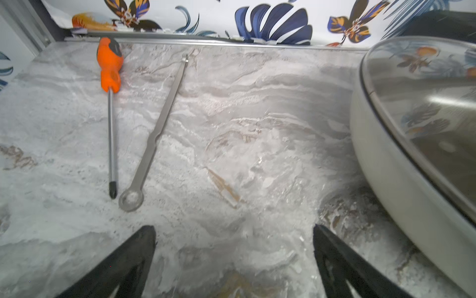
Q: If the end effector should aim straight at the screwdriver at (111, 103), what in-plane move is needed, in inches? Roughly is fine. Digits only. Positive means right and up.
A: -6, +1
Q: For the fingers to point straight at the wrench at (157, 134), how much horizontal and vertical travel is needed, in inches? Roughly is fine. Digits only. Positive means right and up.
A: -4, +0
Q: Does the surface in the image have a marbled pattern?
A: Yes, it does.
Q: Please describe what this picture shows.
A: The picture shows an orange-handled screwdriver and a metal wrench lying on a grey surface, with a large rounded white object with a glossy top on the right, a patterned backdrop behind, and two dark gripper fingers in the foreground.
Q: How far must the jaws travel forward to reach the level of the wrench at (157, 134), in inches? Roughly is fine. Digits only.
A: 5
